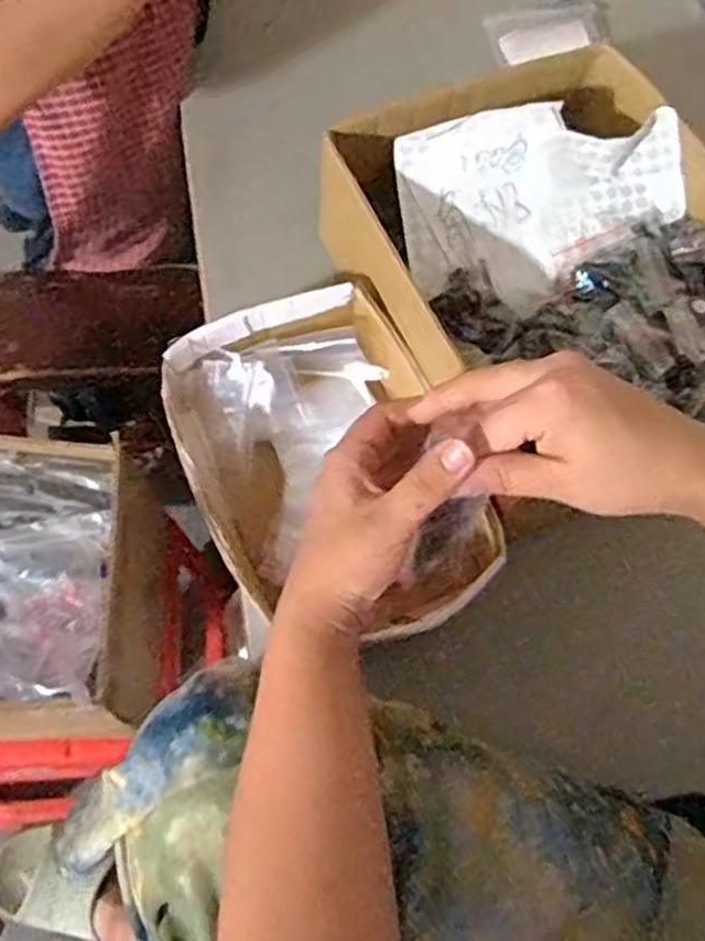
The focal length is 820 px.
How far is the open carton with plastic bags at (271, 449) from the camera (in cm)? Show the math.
Edge pixels: (269, 301), (396, 639)
Physical size ≈ 27.0 cm
Size in pixels = √((396 - 269)² + (639 - 301)²) = 361 px
Distance from the camera = focal length · physical size / size in pixels = 820 · 27.0 / 361 = 61.3 cm
